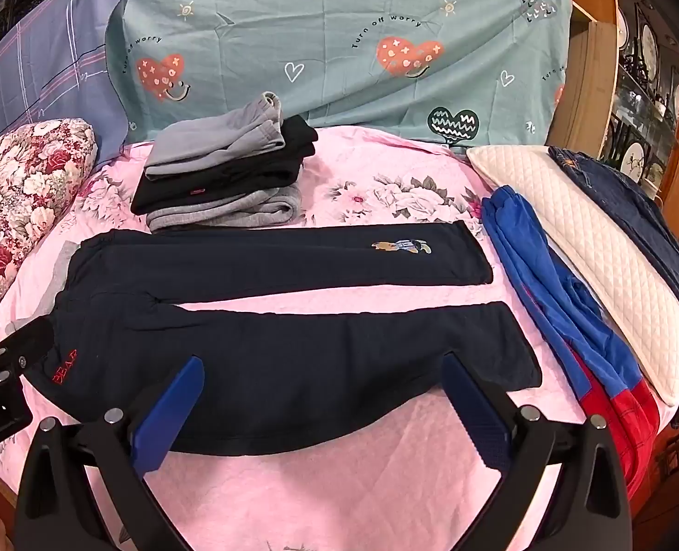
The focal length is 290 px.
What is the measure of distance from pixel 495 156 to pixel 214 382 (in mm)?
657

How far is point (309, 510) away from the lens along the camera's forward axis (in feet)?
0.518

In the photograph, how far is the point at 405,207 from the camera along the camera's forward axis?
1.540ft

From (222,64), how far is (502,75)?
0.699 metres

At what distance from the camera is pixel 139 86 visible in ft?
1.539

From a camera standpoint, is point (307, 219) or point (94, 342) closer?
point (94, 342)

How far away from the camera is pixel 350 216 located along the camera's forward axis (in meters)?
0.438

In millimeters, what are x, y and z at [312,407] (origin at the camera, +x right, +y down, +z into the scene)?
(-22, 113, 224)

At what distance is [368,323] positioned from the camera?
0.296 m

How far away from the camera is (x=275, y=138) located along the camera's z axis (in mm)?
343

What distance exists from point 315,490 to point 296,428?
5.7cm

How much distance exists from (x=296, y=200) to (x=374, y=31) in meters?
0.453

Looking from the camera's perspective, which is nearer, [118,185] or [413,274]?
[413,274]

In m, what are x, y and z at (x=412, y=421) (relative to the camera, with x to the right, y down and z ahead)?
(0.065, 0.128, 0.221)

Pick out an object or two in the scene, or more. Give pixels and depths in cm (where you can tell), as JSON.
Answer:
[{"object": "pink floral bedsheet", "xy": [327, 480], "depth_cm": 17.9}, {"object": "white quilted pillow", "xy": [595, 240]}]

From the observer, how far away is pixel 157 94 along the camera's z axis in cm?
49.9

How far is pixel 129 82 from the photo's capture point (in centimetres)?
45.3

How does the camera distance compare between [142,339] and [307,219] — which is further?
[307,219]
